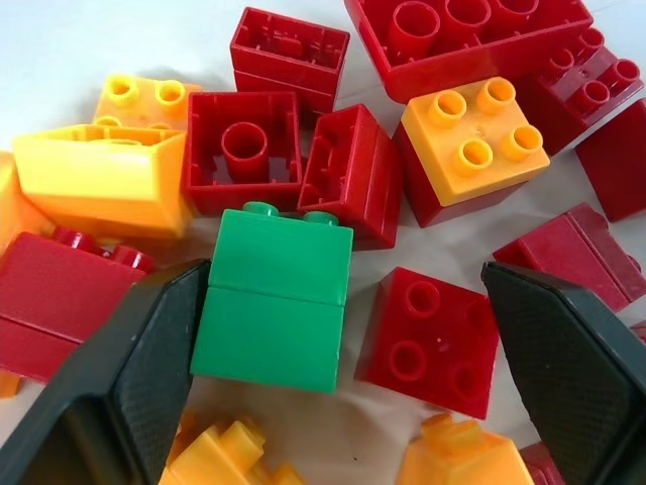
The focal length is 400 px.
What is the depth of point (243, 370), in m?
0.083
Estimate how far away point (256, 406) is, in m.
0.106
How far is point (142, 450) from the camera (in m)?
0.062
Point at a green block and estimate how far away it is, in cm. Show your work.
Location: (260, 338)
Opposite edges: (199, 330), (339, 351)
Size in pixels = sqrt((339 - 199)**2 + (351 - 330)**2) = 142 px
Actual size ~ 3.0 cm
Depth = focal length * actual size / size in pixels = 400 * 3.0 / 142 = 8.5 cm
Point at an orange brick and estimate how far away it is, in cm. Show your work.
Location: (474, 140)
Opposite edges: (418, 156), (526, 121)
Size in pixels = sqrt((526 - 418)**2 + (156 - 121)**2) = 114 px
Actual size ~ 3.0 cm
Depth = focal length * actual size / size in pixels = 400 * 3.0 / 114 = 10.5 cm
